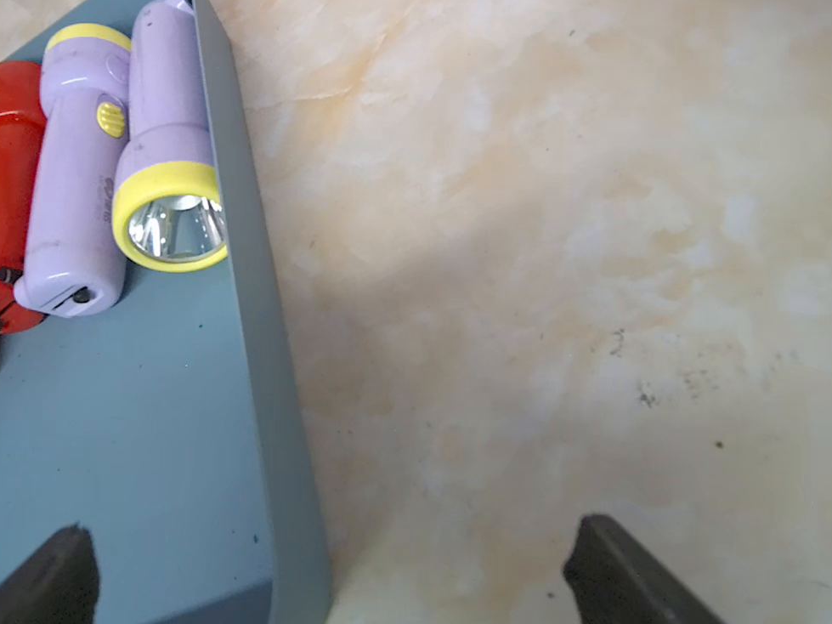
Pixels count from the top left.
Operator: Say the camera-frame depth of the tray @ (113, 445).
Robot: Roughly 21.1 cm from the viewpoint.
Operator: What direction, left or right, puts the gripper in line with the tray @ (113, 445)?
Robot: Pretty sure it's left.
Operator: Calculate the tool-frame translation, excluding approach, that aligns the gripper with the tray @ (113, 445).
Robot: Shift 8.4 cm to the left and 7.1 cm down.
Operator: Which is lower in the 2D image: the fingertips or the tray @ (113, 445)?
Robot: In the 2D image, the fingertips appear lower than the tray @ (113, 445).
